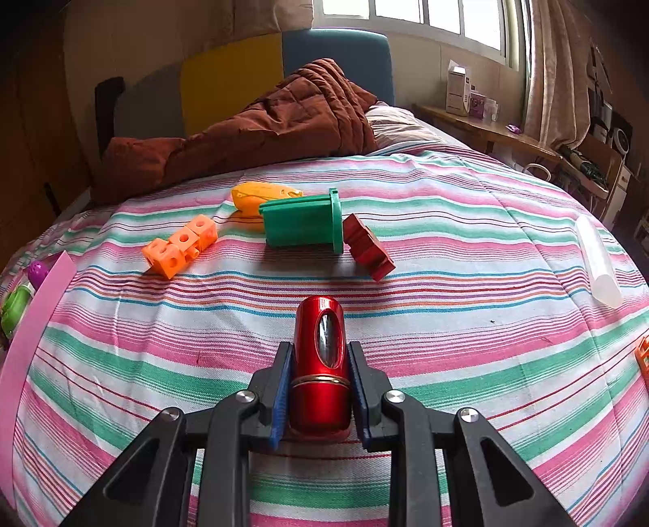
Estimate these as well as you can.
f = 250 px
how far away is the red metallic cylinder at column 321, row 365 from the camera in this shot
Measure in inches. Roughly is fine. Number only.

4

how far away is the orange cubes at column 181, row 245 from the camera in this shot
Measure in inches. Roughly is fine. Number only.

7

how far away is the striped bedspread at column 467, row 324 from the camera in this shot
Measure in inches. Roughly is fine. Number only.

5

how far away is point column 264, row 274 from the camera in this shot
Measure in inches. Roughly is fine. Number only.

7

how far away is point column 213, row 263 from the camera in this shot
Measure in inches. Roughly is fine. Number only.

7

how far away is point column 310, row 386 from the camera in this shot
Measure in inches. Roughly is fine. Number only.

4

